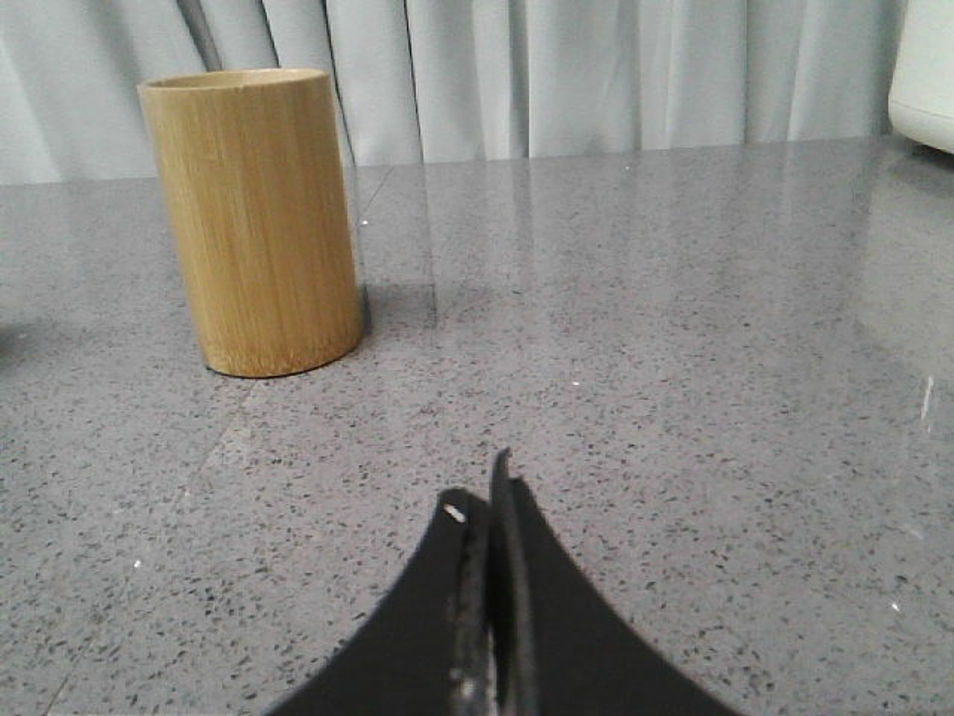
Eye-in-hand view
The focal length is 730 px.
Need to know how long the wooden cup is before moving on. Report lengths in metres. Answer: approx. 0.148 m
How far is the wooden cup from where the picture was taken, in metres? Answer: approx. 0.304 m
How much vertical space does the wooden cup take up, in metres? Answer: approx. 0.129 m
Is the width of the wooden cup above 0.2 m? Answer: no
